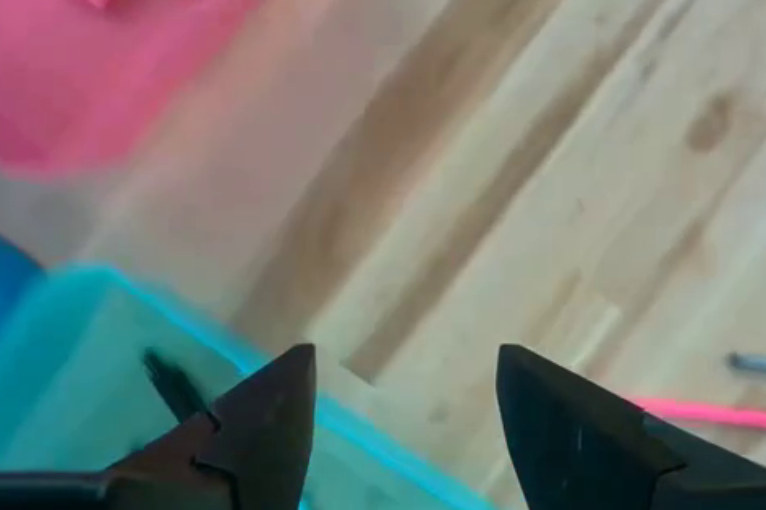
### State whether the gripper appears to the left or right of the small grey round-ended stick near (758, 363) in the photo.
left

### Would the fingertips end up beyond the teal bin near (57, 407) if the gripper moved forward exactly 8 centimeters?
no

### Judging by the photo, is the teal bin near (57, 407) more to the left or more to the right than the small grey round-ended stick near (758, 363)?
left

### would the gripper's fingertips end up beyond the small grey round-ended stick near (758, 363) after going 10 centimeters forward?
no

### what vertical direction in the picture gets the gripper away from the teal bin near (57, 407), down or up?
up

